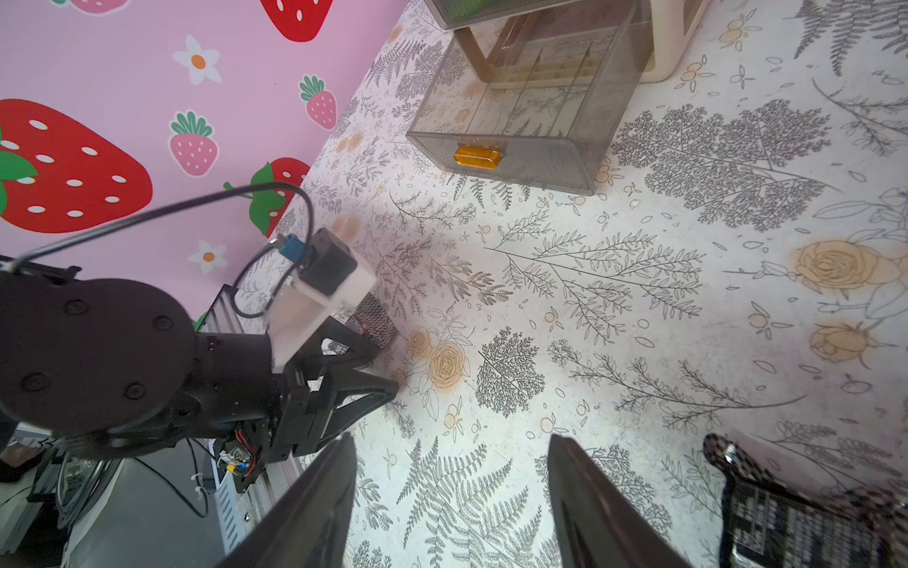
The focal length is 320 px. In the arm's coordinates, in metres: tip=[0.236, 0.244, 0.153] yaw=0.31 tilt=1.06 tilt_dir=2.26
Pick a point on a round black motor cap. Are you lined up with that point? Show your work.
Round black motor cap: pixel (99, 353)
Where the gripper would land if it went straight down: (575, 460)
Error right in the image: about -0.151 m
Error up in the image: about 0.038 m
Image right, in the arm's axes = (cos(yaw), sin(yaw)) = (cos(0.31), sin(0.31)) = (0.952, 0.305)
Image up, in the arm's axes = (-sin(yaw), cos(yaw)) = (-0.305, 0.952)
Move = error right * image right + error up * image up = -0.151 * (0.952, 0.305) + 0.038 * (-0.305, 0.952) = (-0.155, -0.010) m
New position = tip + move = (0.236, 0.244) + (-0.155, -0.010) = (0.081, 0.234) m
Distance to move = sqrt((-0.155)^2 + (-0.010)^2) = 0.155 m
Lined up (within 0.02 m)? 0.155 >= 0.02, so no
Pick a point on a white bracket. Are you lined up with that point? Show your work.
White bracket: pixel (314, 305)
Where the gripper would land if it went straight down: (575, 460)
Error right in the image: about -0.131 m
Error up in the image: about 0.087 m
Image right, in the arm's axes = (cos(yaw), sin(yaw)) = (cos(0.31), sin(0.31)) = (0.952, 0.305)
Image up, in the arm's axes = (-sin(yaw), cos(yaw)) = (-0.305, 0.952)
Move = error right * image right + error up * image up = -0.131 * (0.952, 0.305) + 0.087 * (-0.305, 0.952) = (-0.151, 0.043) m
New position = tip + move = (0.236, 0.244) + (-0.151, 0.043) = (0.085, 0.287) m
Distance to move = sqrt((-0.151)^2 + 0.043^2) = 0.157 m
Lined up (within 0.02 m)? 0.157 >= 0.02, so no
